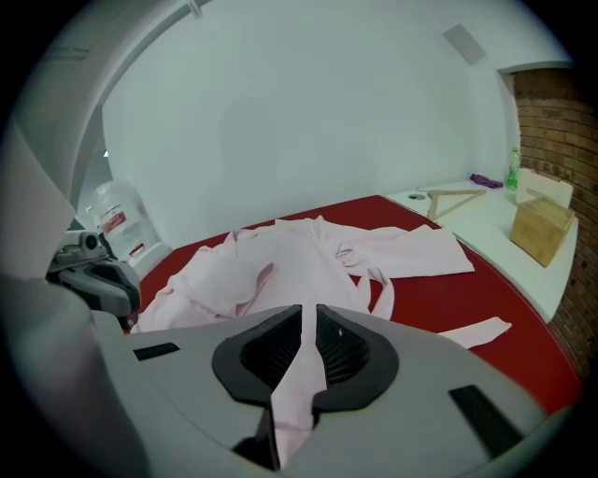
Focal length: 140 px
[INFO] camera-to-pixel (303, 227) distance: 410 mm
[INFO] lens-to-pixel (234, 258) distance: 364 mm
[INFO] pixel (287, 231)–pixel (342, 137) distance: 411 mm
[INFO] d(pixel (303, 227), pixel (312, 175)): 252 mm
